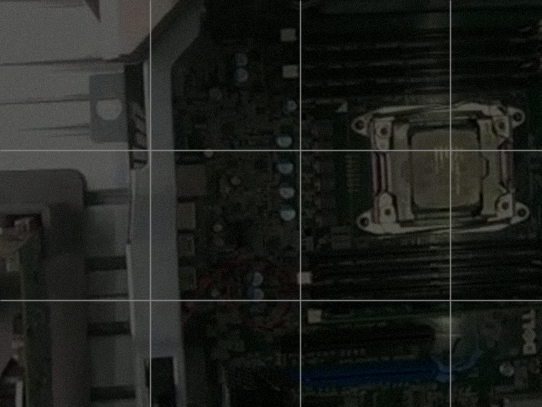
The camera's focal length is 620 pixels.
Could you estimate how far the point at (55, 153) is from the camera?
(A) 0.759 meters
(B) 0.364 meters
(B) 0.364 meters

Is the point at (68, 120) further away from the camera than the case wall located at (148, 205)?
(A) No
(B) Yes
(B) Yes

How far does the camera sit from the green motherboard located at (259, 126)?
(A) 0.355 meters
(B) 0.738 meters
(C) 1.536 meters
(A) 0.355 meters

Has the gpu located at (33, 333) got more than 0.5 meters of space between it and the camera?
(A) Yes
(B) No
(B) No

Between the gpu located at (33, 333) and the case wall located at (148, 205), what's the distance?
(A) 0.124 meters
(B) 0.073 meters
(A) 0.124 meters

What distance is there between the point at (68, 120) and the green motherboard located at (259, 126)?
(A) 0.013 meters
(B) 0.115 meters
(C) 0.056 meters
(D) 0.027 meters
(B) 0.115 meters

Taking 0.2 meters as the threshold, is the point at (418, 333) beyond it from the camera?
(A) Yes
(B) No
(A) Yes

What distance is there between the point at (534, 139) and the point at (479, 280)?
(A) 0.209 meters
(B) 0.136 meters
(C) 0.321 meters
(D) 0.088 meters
(D) 0.088 meters

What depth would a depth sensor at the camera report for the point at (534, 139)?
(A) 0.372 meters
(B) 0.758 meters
(A) 0.372 meters

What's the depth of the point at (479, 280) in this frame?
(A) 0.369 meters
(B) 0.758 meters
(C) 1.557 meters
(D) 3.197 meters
(A) 0.369 meters

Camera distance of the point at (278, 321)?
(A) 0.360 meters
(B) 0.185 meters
(A) 0.360 meters

